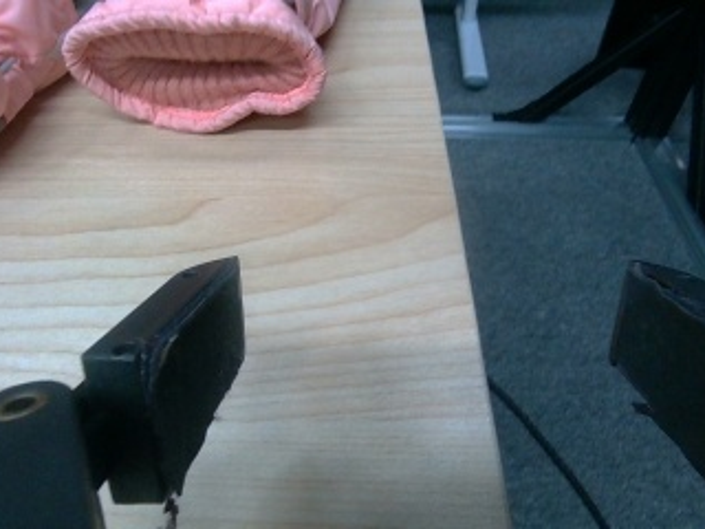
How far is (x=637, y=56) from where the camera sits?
3.590 feet

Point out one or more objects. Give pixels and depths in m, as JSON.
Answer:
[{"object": "grey carpeted floor", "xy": [598, 221], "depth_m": 1.010}]

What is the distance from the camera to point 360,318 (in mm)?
148

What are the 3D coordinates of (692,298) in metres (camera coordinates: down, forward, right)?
(0.005, 0.073, 0.055)

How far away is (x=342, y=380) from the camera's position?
13.5 cm

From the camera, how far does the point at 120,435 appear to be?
67mm

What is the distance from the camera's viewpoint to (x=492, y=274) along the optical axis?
3.052 feet

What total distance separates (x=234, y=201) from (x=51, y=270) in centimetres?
6.4

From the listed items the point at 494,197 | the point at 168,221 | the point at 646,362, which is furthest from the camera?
the point at 494,197

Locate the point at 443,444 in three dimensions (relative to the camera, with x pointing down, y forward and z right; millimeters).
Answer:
(46, 122, 24)

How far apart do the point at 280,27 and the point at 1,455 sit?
6.34 inches

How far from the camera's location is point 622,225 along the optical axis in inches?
39.30

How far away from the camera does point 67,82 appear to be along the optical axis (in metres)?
0.240

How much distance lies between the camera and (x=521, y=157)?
3.777ft

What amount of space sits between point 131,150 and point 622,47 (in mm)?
1195

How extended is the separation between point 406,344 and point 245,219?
0.076 metres

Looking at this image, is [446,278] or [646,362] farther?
[446,278]

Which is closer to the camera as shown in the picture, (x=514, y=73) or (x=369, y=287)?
(x=369, y=287)
